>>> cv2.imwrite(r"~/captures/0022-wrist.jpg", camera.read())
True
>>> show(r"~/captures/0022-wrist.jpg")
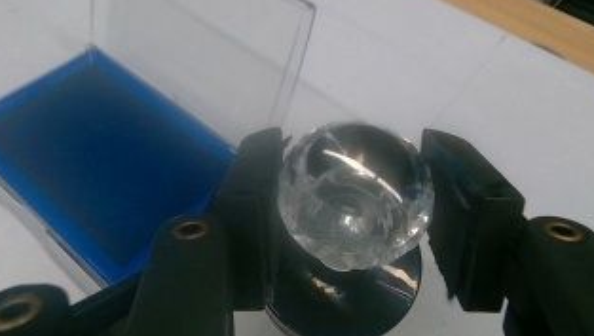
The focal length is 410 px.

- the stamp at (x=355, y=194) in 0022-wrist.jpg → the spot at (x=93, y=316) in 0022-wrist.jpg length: 5.1 centimeters.
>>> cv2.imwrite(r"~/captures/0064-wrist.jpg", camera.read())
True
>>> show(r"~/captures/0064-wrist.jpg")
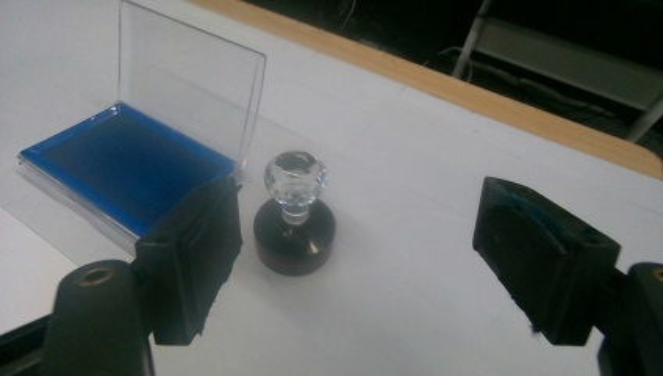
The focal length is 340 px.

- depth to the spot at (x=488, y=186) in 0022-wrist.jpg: 7.7 centimeters.
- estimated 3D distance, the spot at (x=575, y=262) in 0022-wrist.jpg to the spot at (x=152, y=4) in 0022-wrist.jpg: 23.9 centimeters.
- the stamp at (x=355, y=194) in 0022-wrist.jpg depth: 8.5 centimeters.
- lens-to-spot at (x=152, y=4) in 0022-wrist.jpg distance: 23.5 centimeters.
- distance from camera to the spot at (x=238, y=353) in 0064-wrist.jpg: 18.3 centimeters.
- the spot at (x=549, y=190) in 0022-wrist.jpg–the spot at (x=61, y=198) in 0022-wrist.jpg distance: 25.1 centimeters.
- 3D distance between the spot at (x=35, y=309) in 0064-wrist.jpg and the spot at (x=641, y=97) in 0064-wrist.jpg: 177.9 centimeters.
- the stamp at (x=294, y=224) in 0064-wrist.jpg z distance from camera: 21.1 centimeters.
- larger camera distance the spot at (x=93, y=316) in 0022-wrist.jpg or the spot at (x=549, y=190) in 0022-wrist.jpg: The spot at (x=549, y=190) in 0022-wrist.jpg.
